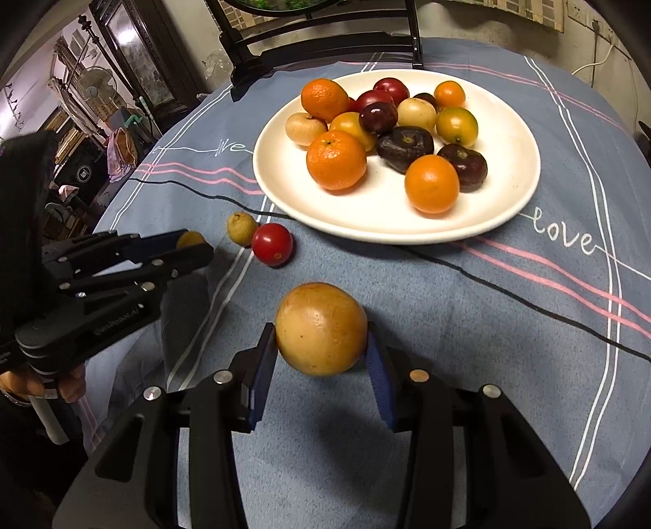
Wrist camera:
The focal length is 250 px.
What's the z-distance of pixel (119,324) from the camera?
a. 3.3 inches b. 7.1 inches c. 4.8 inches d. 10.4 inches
a.
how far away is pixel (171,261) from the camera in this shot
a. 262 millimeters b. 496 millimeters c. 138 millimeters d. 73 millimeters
c.
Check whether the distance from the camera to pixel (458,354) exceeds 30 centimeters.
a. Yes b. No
b.
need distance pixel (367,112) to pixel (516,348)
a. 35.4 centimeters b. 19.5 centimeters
b.
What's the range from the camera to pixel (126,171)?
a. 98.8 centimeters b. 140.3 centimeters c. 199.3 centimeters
b.
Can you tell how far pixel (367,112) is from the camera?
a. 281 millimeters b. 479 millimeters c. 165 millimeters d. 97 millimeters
c.
